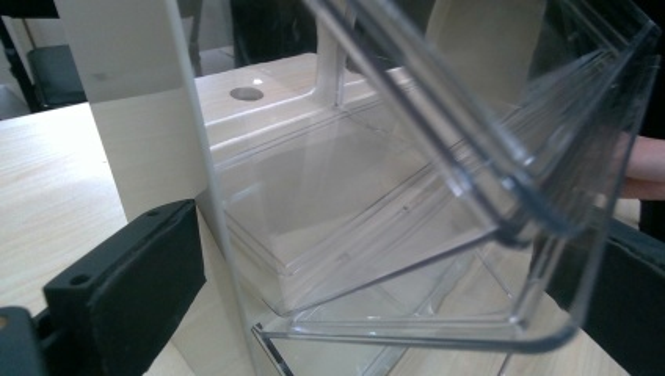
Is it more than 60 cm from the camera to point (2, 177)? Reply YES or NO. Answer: NO
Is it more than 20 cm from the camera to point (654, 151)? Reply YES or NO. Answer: YES
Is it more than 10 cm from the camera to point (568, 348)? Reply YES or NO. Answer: YES
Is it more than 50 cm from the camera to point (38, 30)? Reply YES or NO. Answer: YES
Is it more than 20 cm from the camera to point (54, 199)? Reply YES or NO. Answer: YES
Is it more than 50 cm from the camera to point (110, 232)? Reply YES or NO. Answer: NO
